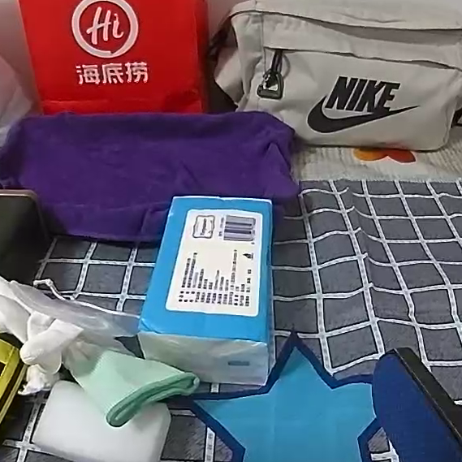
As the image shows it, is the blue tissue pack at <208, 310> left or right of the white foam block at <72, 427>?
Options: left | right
right
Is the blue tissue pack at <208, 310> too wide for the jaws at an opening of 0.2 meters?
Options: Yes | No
No
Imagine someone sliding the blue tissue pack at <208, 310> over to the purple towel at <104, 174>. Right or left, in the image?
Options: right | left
left
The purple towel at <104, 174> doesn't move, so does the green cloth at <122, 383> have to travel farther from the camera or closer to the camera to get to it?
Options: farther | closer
farther
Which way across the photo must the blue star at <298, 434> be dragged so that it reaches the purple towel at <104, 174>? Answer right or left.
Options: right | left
left
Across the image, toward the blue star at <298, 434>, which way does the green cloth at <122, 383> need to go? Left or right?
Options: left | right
right
